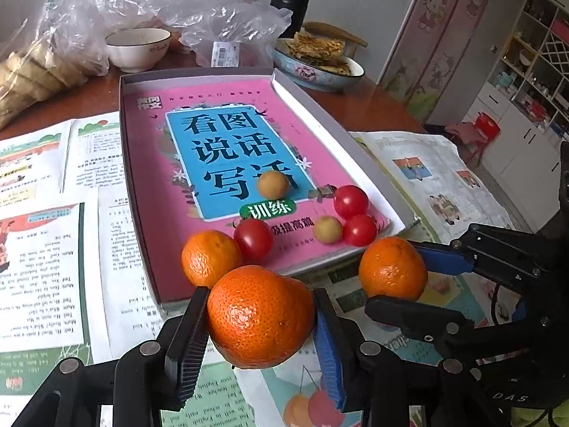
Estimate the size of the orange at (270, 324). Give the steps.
Real size ≈ 4.0 cm
Endpoints: (207, 300), (306, 338)
Apparent size = √((306 - 207)² + (338 - 300)²) = 106 px
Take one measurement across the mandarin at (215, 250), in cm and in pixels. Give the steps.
Real size ≈ 3.6 cm
Endpoints: (185, 274), (232, 238)
Apparent size = √((232 - 185)² + (274 - 238)²) = 59 px
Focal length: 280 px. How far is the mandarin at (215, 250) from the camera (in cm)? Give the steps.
Distance = focal length × real size / apparent size = 280 × 3.6 / 59 = 17.1 cm
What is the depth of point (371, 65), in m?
1.465
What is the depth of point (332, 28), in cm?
114.1
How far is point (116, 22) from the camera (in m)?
0.288
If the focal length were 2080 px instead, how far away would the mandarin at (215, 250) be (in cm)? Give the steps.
Distance = focal length × real size / apparent size = 2080 × 3.6 / 59 = 126.9 cm
